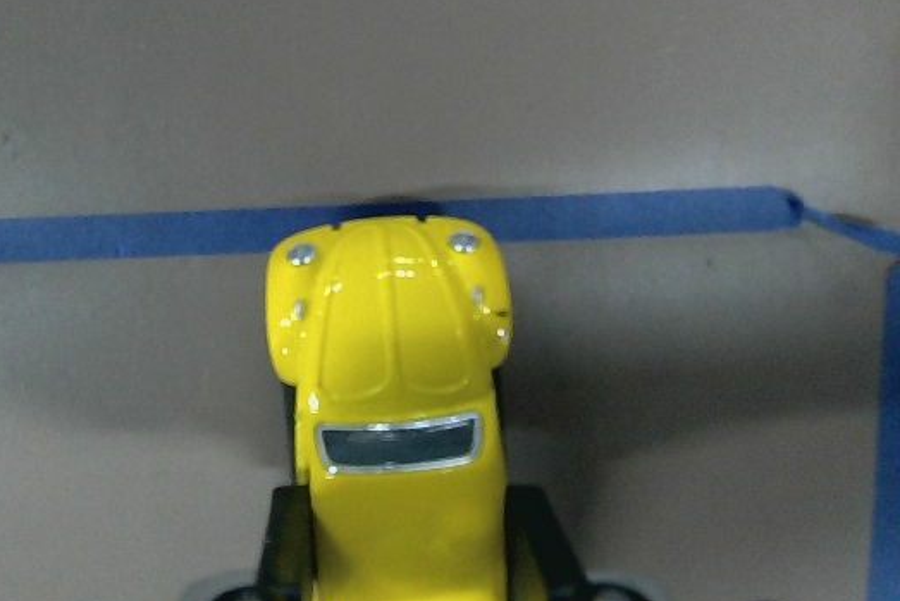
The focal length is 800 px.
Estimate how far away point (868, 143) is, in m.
0.176
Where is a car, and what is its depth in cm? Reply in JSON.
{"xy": [394, 412], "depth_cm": 14.9}
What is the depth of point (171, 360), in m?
0.186
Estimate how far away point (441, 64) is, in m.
0.175
